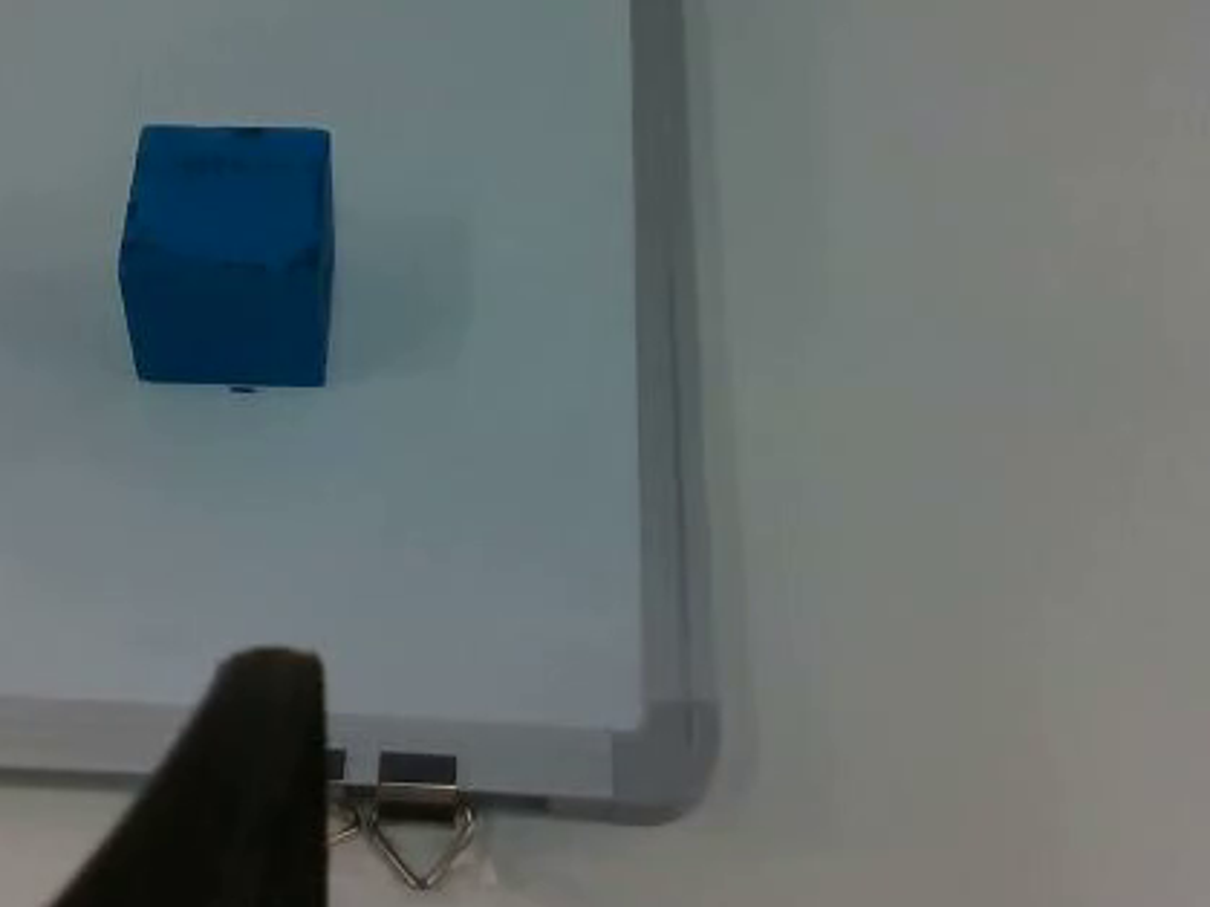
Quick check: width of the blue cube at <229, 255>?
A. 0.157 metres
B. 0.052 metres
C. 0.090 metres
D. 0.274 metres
B
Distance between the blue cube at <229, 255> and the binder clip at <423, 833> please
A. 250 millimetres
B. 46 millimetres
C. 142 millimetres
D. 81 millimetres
C
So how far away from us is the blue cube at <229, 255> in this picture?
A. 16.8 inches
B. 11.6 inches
A
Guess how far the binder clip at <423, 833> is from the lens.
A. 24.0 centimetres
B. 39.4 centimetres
B
